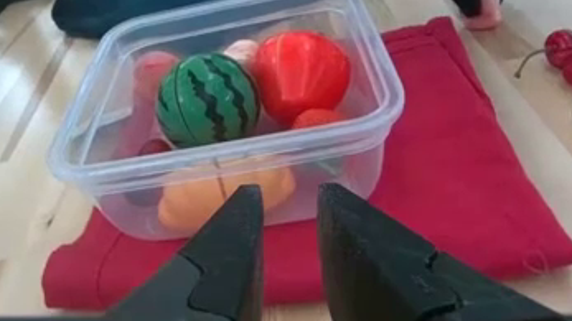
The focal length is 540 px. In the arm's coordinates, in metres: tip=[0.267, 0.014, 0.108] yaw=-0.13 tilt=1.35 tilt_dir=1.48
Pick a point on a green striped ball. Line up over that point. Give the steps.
Green striped ball: pixel (208, 97)
Where the gripper would land: below the picture
Error right in the picture ≈ -0.042 m
Error up in the picture ≈ 0.172 m
Picture right, in the arm's axes = (cos(yaw), sin(yaw)) = (cos(-0.13), sin(-0.13)) = (0.992, -0.130)
Picture up, in the arm's axes = (-sin(yaw), cos(yaw)) = (0.130, 0.992)
Move = error right * picture right + error up * picture up = -0.042 * (0.992, -0.130) + 0.172 * (0.130, 0.992) = (-0.019, 0.176) m
Goal = tip + move = (0.267, 0.014) + (-0.019, 0.176) = (0.248, 0.190) m
Distance to move = sqrt((-0.019)^2 + 0.176^2) = 0.177 m
Lined up already (within 0.02 m)? 0.177 >= 0.02, so no
